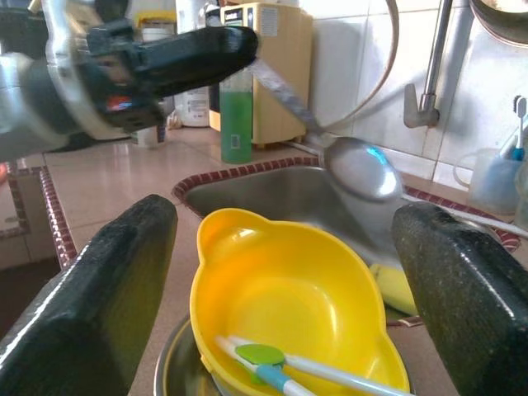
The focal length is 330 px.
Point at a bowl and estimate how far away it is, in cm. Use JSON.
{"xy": [281, 285], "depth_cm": 23.4}
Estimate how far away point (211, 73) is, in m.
0.205
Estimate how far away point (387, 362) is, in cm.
17.1
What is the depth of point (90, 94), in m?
0.194
